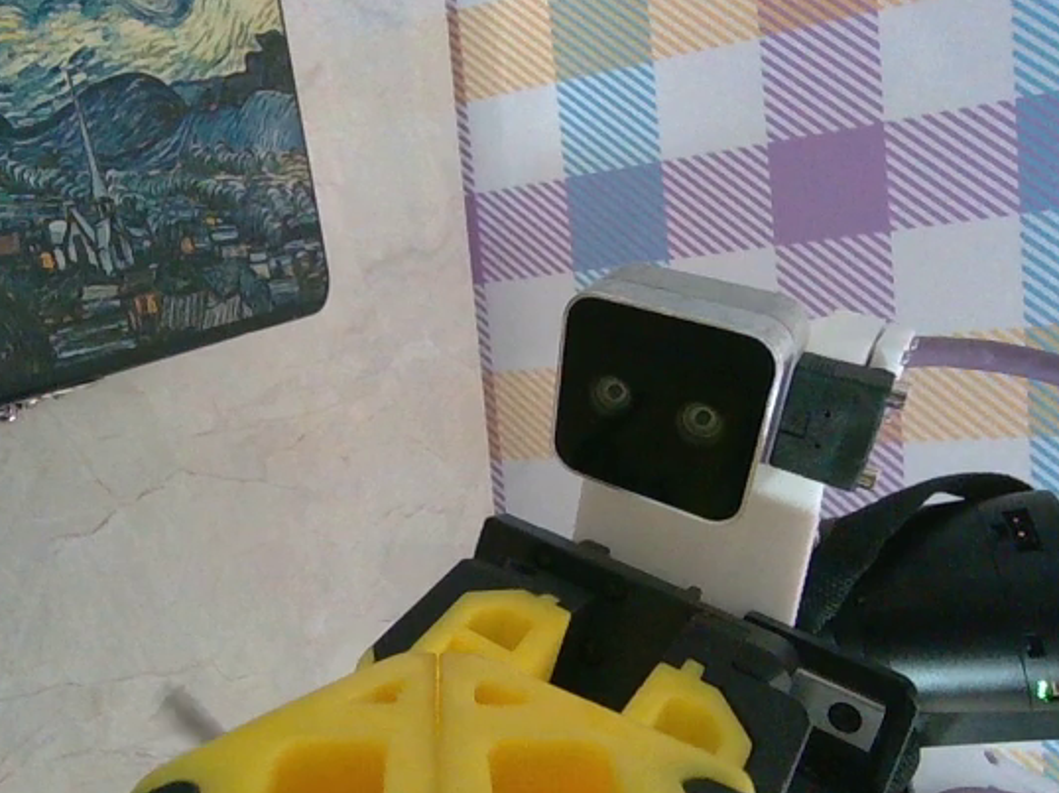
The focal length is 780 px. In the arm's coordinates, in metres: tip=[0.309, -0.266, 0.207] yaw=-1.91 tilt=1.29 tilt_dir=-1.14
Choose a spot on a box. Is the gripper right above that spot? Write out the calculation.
Box: pixel (30, 166)
Going straight down, the gripper lands: left of the image
Offset right in the image ≈ 0.011 m
Offset up in the image ≈ 0.104 m
Image right, in the arm's axes = (cos(yaw), sin(yaw)) = (cos(-1.91), sin(-1.91)) = (-0.333, -0.943)
Image up, in the arm's axes = (-sin(yaw), cos(yaw)) = (0.943, -0.333)
Move = offset right · image right + offset up · image up = 0.011 · (-0.333, -0.943) + 0.104 · (0.943, -0.333) = (0.094, -0.045) m
New position = tip + move = (0.309, -0.266) + (0.094, -0.045) = (0.403, -0.311) m
Distance to move = √(0.094² + (-0.045)²) = 0.104 m
Lined up (within 0.02 m)? 0.104 ≥ 0.02, so no
